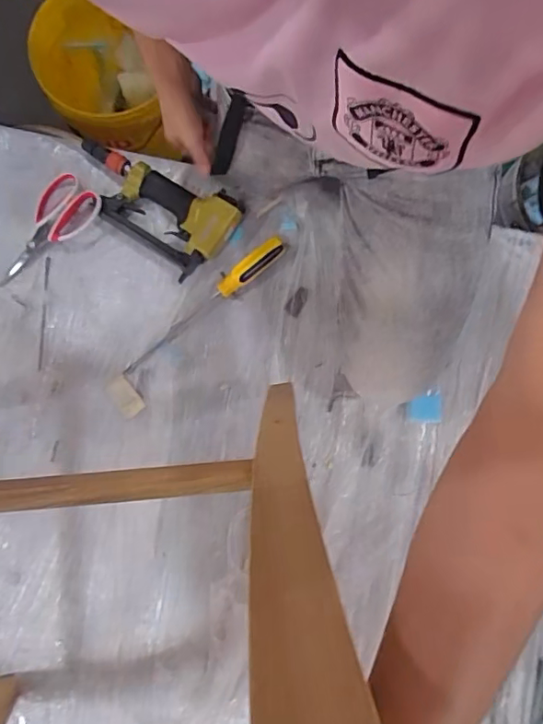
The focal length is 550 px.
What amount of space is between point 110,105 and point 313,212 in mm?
847

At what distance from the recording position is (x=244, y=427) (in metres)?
0.778

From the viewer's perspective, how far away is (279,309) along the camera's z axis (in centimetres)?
80.4

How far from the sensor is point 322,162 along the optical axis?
0.650 meters

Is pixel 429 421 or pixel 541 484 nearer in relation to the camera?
pixel 541 484

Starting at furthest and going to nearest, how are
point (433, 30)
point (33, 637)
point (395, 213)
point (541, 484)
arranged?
point (33, 637)
point (395, 213)
point (541, 484)
point (433, 30)

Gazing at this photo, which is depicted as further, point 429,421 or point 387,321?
point 429,421

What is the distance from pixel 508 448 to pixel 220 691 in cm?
61.2

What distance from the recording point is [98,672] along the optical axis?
2.433 feet

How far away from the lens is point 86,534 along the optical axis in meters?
0.754

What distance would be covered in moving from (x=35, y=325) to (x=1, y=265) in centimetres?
10.4

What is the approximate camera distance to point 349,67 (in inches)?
9.42

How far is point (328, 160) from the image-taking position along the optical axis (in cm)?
64.4

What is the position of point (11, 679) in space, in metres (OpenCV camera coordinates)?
(-0.341, 0.415, 0.732)

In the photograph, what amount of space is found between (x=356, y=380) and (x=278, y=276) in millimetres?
208

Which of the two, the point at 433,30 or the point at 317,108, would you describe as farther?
the point at 317,108

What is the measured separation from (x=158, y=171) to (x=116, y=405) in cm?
34.6

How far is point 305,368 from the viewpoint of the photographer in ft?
2.588

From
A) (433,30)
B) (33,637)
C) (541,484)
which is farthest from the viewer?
(33,637)

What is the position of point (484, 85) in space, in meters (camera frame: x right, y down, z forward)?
(0.081, -0.106, 0.210)

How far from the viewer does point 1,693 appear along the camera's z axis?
0.713 meters

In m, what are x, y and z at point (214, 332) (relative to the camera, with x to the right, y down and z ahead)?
(-0.082, -0.044, 0.800)

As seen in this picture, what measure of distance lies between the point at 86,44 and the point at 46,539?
1092mm
